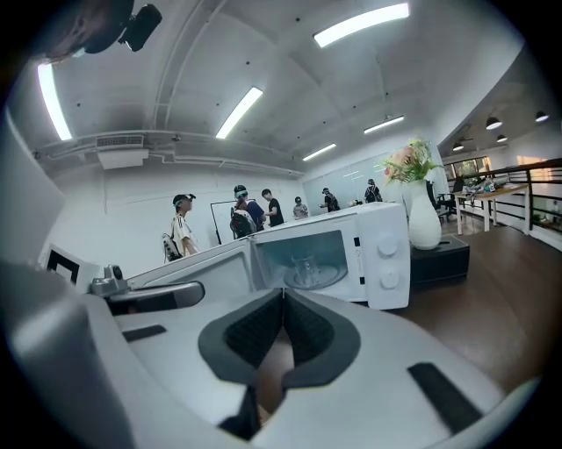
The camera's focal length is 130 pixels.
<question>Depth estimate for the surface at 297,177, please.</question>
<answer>roughly 19.6ft</answer>
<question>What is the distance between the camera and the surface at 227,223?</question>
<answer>roughly 9.3ft</answer>
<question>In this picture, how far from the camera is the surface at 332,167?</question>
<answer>roughly 16.7ft</answer>
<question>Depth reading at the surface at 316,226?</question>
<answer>roughly 1.1ft</answer>
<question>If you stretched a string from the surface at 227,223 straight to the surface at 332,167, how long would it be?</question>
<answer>roughly 15.3ft</answer>
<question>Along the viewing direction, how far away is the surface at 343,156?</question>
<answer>roughly 15.5ft</answer>
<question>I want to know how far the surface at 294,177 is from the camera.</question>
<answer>roughly 19.1ft</answer>
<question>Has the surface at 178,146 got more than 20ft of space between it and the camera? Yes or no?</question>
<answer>no</answer>
